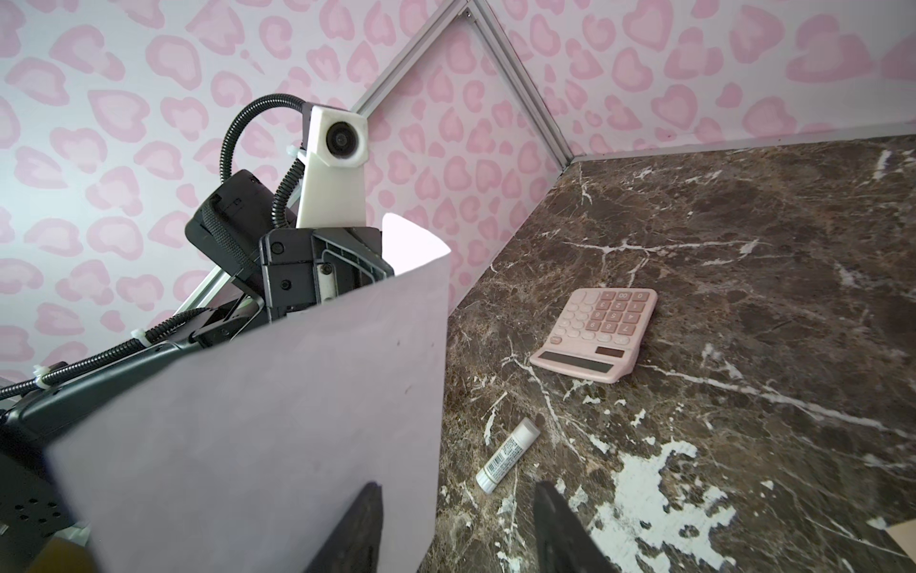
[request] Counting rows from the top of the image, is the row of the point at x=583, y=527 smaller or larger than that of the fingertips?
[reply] Larger
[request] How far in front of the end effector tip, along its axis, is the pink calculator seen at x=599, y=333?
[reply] 10.9 inches
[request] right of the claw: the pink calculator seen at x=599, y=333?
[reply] Yes
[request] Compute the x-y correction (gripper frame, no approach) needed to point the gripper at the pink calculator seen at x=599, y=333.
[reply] Right 7.4 inches / down 5.7 inches
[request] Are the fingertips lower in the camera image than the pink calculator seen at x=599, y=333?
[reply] Yes
